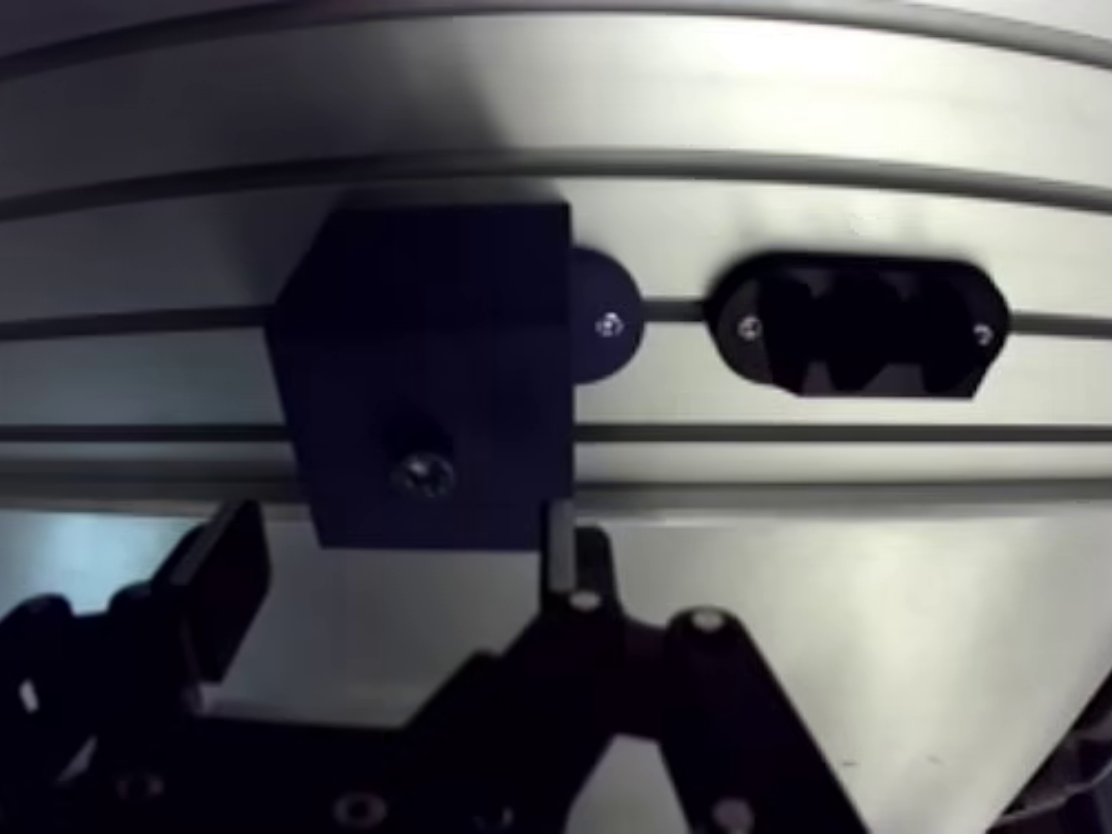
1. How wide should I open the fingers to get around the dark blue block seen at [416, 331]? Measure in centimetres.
7.2 centimetres.
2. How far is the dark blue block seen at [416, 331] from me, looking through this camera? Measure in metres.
0.196 metres.
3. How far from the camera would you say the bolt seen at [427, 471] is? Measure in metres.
0.217 metres.
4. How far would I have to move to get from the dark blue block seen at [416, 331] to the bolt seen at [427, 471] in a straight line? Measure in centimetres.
3.9 centimetres.
